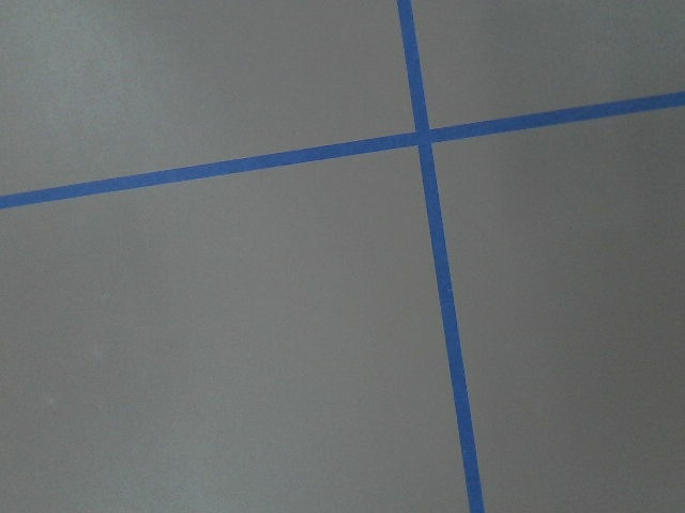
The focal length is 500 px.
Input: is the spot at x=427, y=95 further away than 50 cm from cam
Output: No
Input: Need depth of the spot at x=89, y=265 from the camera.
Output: About 37.9 cm
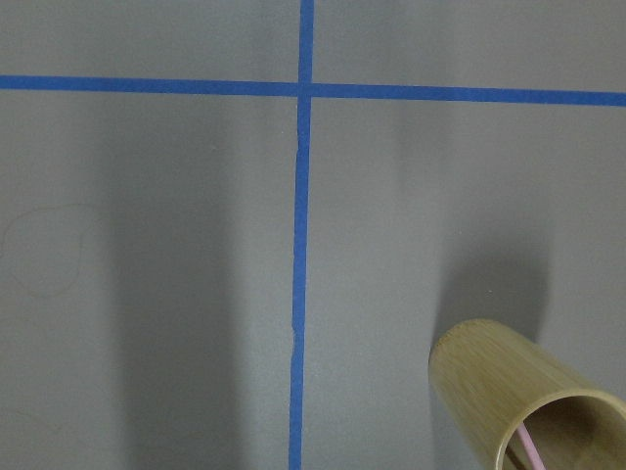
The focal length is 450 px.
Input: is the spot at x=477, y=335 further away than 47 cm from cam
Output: No
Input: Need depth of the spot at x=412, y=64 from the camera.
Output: About 33.4 cm
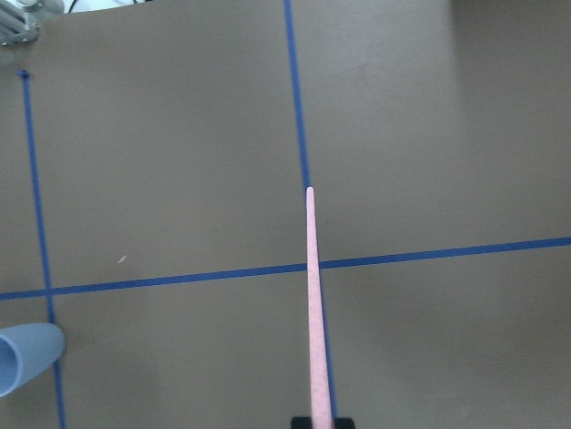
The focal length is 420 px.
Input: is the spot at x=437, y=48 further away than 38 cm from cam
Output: Yes
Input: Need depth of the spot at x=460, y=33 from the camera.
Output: About 54.7 cm
